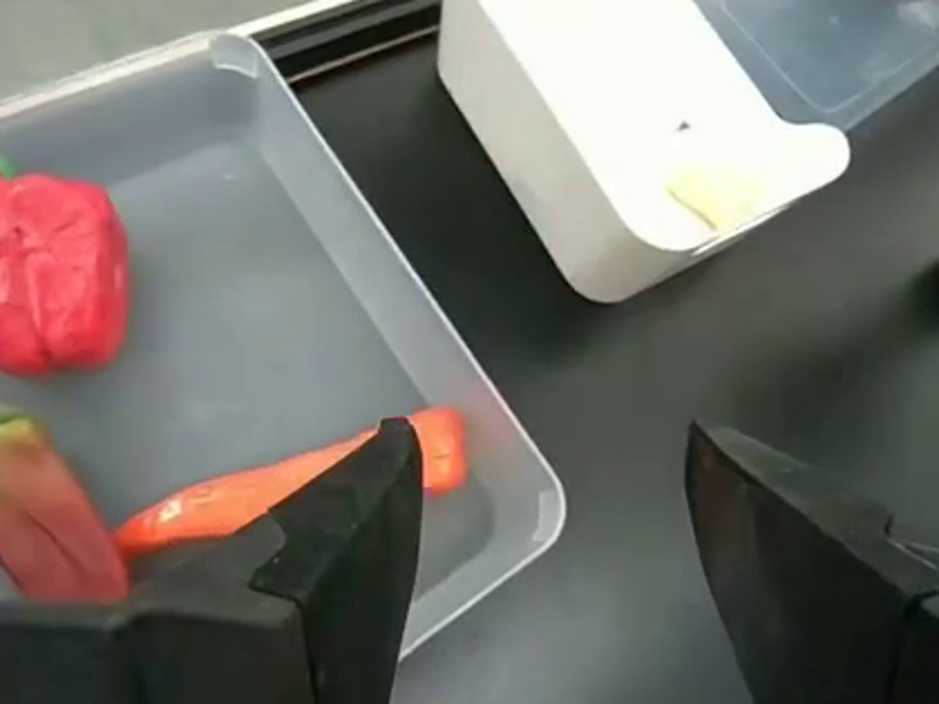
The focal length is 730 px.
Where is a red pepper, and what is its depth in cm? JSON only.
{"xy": [23, 269], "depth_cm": 26.3}
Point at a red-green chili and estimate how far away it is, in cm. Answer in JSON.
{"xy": [19, 506], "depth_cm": 25.9}
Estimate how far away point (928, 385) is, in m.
0.41
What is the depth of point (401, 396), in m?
0.34
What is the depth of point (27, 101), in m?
0.29
